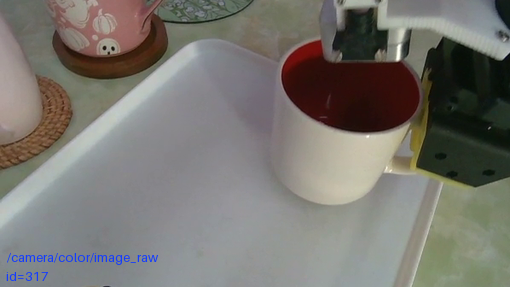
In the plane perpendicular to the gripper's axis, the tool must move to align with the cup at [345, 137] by 35 millimeters to the right and 6 millimeters up.
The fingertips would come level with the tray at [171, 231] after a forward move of 120 millimeters.
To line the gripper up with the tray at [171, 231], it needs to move 76 millimeters to the left.
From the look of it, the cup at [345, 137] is 175 millimeters from the camera.
